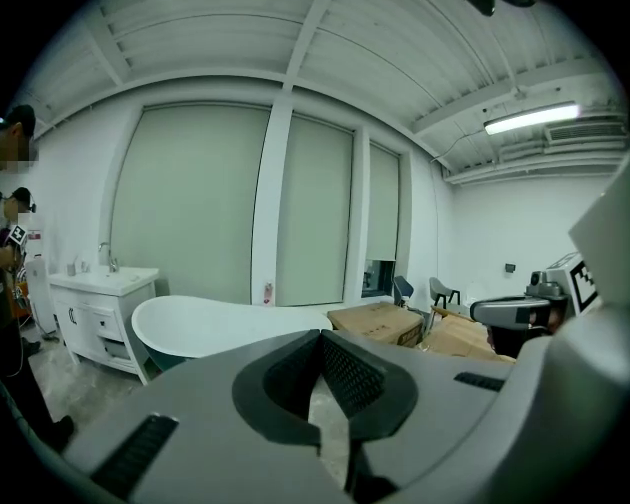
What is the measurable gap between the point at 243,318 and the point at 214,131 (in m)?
1.773

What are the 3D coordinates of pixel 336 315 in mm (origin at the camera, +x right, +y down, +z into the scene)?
(175, 520, 1173)

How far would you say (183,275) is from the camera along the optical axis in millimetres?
1124

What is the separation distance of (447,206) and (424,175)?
2.890ft

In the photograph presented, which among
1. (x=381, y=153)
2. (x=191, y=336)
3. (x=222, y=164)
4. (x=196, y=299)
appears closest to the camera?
(x=191, y=336)

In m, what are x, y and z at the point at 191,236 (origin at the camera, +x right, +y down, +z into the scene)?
(-1.096, -0.140, 1.133)

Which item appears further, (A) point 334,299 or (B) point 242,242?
(A) point 334,299

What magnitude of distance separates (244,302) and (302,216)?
102.1cm

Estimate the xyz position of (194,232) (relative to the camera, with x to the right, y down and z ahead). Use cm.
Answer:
(-106.8, -17.6, 114.0)

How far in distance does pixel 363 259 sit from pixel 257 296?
3.644 feet

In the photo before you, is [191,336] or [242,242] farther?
[242,242]

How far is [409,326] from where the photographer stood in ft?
3.289

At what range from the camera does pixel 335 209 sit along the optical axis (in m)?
1.615

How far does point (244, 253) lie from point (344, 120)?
1849 mm

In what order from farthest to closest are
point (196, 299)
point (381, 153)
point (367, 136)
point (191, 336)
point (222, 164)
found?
point (381, 153) → point (367, 136) → point (222, 164) → point (196, 299) → point (191, 336)

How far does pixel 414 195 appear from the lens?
71.77 inches

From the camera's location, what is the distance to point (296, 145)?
1.405 m

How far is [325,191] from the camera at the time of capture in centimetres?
155.7

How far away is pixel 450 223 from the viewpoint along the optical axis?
89.35 inches

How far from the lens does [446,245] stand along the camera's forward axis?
224.0 cm

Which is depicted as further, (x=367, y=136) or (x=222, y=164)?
(x=367, y=136)

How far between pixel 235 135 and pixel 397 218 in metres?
2.230

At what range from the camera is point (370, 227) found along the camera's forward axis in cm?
182.9
